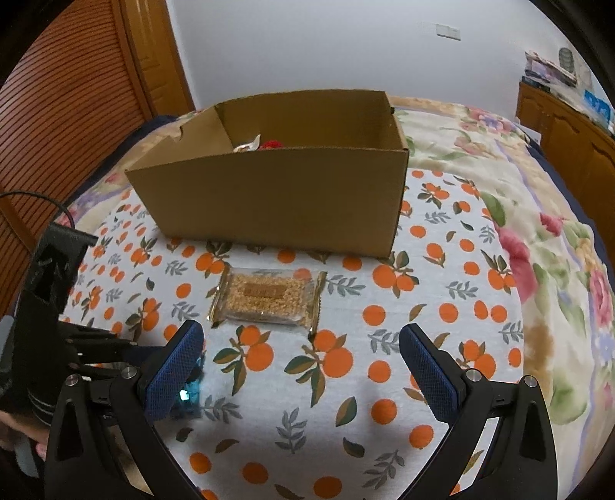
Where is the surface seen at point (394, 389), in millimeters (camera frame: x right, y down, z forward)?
(75, 107, 156)

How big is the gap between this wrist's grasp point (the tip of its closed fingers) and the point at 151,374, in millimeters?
85

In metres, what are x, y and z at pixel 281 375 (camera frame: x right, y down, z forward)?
(-0.016, 0.100, 0.177)

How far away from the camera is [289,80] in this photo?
1360mm

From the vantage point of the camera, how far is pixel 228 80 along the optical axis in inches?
55.42

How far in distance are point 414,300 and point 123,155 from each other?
2.802 feet

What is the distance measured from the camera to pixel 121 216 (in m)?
0.386

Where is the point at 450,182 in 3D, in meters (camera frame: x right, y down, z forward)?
(0.241, -0.117, 0.313)

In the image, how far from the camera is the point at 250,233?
256mm

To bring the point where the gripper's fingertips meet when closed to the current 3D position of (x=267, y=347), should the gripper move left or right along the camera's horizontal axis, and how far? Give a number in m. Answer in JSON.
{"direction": "left", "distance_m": 0.030}

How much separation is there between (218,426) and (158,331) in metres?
0.123

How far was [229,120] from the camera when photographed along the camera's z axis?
0.380 metres

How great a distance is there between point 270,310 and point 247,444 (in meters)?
0.119

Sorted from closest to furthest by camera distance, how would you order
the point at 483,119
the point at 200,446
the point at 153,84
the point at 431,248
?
1. the point at 200,446
2. the point at 431,248
3. the point at 483,119
4. the point at 153,84

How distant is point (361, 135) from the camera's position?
35.3 centimetres

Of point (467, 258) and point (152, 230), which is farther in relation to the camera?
point (152, 230)

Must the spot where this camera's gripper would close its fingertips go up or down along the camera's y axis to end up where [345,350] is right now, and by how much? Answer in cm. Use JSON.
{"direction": "down", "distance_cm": 4.4}

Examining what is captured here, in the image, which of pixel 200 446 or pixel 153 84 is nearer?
pixel 200 446

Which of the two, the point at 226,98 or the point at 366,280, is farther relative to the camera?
the point at 226,98

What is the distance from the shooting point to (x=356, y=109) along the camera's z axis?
0.320 metres

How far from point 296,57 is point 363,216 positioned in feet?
5.466

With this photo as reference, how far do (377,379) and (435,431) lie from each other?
7.2 cm

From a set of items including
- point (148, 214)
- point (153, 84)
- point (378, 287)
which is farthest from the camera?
point (153, 84)

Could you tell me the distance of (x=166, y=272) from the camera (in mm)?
268

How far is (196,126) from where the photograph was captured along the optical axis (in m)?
0.325

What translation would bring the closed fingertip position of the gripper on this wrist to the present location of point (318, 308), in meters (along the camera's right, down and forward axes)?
(0.014, 0.010, 0.071)

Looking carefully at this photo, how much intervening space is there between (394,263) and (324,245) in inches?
3.02
